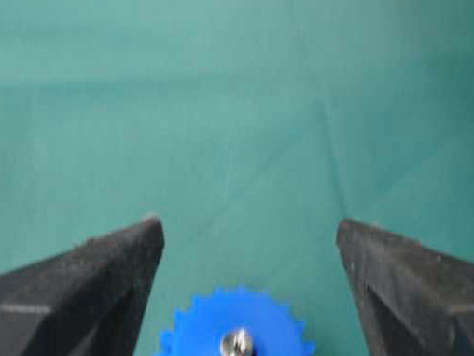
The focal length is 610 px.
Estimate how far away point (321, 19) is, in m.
0.380
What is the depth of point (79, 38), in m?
0.353
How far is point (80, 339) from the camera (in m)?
0.099
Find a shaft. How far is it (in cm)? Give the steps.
Location: (235, 347)
Edge pixels: (220, 348), (253, 348)
Span in pixels = 253 - 220 = 33 px
Real span ~ 1.2 cm
Distance = focal length * real span / span in pixels = 610 * 1.2 / 33 = 22.2 cm
